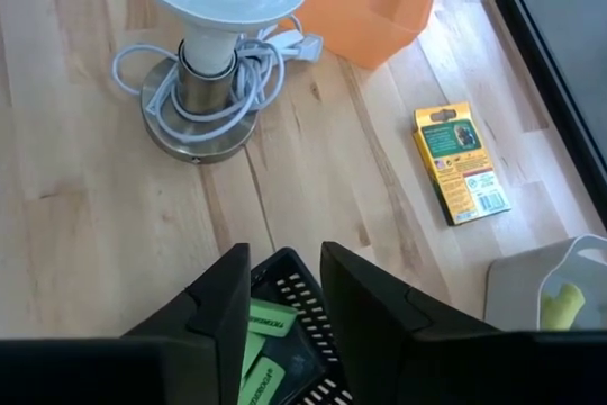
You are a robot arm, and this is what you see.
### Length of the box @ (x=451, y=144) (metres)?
Roughly 0.116 m at its longest.

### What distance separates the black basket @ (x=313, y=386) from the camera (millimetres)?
Maybe 272 mm.

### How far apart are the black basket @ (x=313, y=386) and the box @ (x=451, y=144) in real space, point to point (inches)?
It comes to 10.2 in.

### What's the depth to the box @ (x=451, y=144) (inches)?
I'd say 14.1 in.

